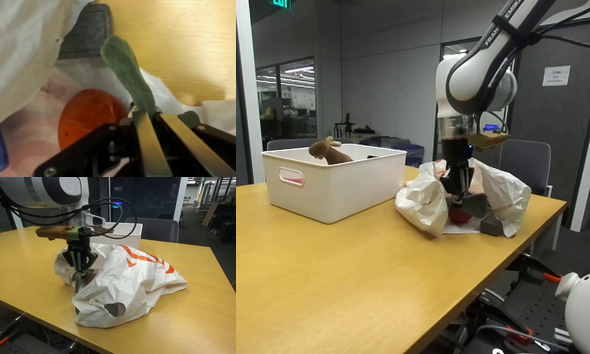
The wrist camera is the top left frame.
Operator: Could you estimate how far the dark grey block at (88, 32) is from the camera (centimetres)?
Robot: 20.1
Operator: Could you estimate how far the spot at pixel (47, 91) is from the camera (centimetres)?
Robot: 23.6
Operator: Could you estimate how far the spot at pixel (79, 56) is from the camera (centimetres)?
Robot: 20.8
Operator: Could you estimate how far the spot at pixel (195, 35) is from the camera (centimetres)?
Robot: 22.2
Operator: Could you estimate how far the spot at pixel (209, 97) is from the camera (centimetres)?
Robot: 23.7
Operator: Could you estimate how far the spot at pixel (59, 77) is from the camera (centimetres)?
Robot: 23.1
